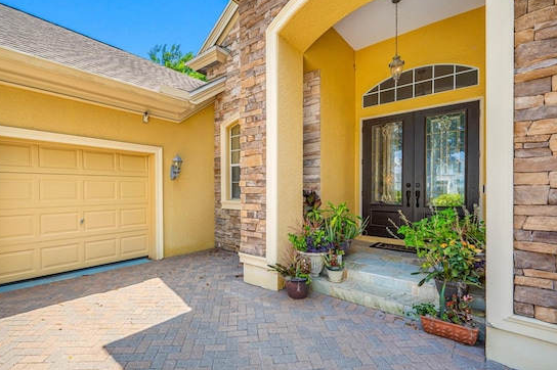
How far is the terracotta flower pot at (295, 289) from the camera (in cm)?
347.3
